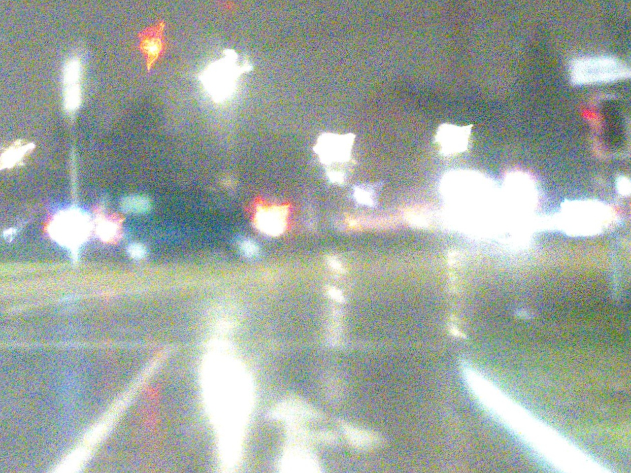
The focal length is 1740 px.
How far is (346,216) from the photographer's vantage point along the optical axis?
26.3 m

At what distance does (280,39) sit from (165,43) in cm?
175

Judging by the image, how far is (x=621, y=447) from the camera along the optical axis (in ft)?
33.9

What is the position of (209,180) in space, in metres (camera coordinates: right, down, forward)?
(-1.60, -0.83, 26.23)

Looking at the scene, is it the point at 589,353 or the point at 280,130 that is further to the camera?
the point at 280,130

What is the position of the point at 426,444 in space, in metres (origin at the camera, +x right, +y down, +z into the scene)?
(0.76, 1.41, 11.91)

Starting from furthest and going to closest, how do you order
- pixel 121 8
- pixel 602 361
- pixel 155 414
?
pixel 121 8
pixel 602 361
pixel 155 414

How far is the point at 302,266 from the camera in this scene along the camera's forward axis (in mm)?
26359

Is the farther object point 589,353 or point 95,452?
point 589,353

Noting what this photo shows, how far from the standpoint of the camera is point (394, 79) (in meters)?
26.4

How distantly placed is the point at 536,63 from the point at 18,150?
27099 millimetres

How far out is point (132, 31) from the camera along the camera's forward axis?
26130 mm

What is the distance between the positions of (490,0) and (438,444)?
15081 millimetres

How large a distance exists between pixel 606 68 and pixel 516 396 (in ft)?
43.8

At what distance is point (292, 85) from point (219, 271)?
3006 millimetres

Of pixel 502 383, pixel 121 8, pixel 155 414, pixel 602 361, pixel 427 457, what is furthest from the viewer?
pixel 121 8

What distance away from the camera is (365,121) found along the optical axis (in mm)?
26208

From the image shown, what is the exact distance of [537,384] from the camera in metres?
14.0

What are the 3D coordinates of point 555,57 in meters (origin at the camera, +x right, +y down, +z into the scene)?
(3.60, -2.69, 26.27)

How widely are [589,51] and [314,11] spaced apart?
4164 millimetres

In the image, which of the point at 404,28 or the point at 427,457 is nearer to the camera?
the point at 427,457

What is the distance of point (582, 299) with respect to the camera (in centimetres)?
2620

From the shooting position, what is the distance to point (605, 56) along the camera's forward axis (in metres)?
26.2
